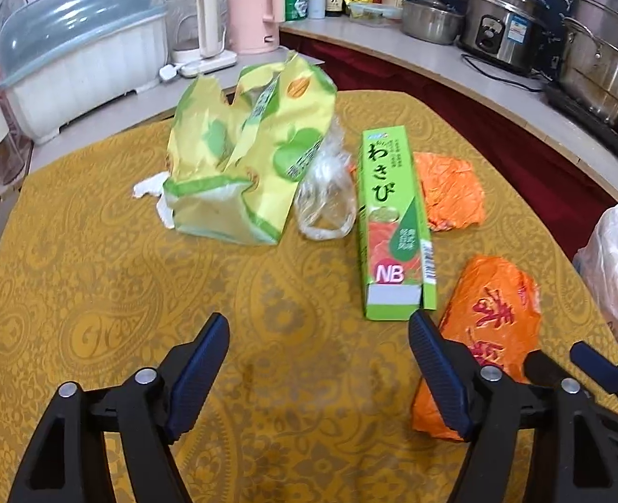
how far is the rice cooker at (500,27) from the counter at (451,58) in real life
roughly 18.6 cm
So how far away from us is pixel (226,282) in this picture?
roughly 22.1 cm
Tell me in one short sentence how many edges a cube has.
A cube has twelve edges.
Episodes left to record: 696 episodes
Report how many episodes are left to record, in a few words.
696 episodes
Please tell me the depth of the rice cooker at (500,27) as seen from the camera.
roughly 47.6 cm
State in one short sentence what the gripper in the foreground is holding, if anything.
The gripper's open fingers aren't holding anything.
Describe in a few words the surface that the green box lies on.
A table with a patterned, mustard-yellow covering
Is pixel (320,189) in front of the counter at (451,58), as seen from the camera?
yes
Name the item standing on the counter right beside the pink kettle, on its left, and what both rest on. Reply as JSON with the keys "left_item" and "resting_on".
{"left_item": "white appliance", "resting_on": "counter"}
